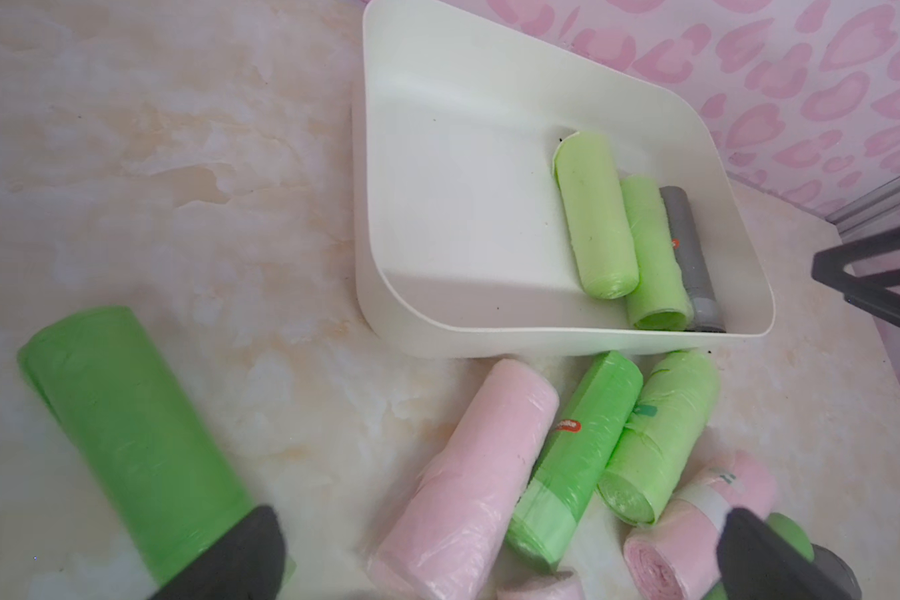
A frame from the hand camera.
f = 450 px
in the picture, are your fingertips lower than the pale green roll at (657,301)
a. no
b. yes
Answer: b
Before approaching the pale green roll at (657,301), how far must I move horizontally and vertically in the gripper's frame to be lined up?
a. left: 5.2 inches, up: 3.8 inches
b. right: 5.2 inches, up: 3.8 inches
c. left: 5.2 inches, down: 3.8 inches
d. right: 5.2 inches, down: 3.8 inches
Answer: d
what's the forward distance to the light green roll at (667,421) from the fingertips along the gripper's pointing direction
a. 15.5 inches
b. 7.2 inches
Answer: b
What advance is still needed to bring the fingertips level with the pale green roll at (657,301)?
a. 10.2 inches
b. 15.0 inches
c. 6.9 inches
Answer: a
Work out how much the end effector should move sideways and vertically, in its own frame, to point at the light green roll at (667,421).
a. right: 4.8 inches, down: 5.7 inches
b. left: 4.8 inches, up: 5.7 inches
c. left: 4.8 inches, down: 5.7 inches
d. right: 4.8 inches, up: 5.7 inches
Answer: a
